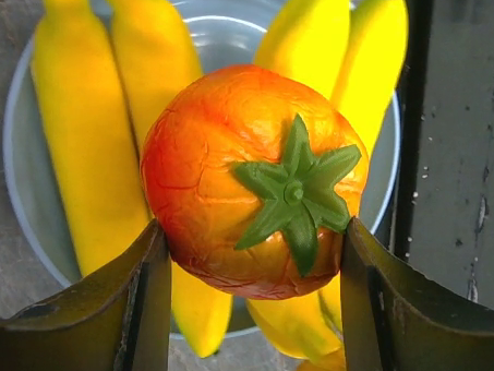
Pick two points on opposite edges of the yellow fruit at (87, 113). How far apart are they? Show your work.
True span ≈ 3.4 cm
Edge pixels: (43, 125), (126, 104)
Apparent span = √((126 − 43)² + (125 − 104)²) = 86 px
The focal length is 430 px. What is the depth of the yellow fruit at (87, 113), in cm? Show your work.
Distance = focal length × true span ÷ apparent span = 430 × 3.4 ÷ 86 = 17.0 cm
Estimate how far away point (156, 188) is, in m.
0.126
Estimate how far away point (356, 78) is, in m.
0.178
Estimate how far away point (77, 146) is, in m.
0.174
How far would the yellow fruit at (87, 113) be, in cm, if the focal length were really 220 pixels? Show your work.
Distance = focal length × true span ÷ apparent span = 220 × 3.4 ÷ 86 = 8.7 cm
